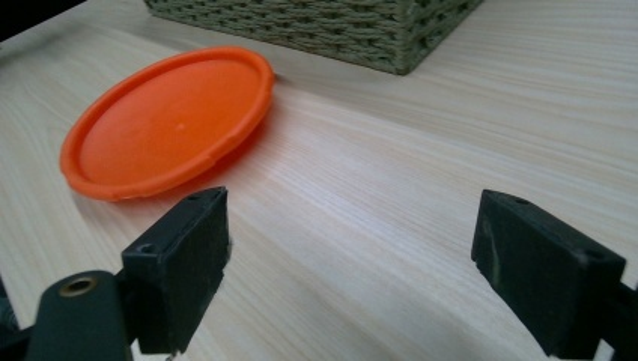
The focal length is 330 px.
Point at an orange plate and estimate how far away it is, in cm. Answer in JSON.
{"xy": [179, 113], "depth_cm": 24.0}
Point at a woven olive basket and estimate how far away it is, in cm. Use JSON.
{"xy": [379, 33], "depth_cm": 21.0}
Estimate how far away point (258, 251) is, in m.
0.16
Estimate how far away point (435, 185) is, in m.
0.16
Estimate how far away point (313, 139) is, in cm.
19.9
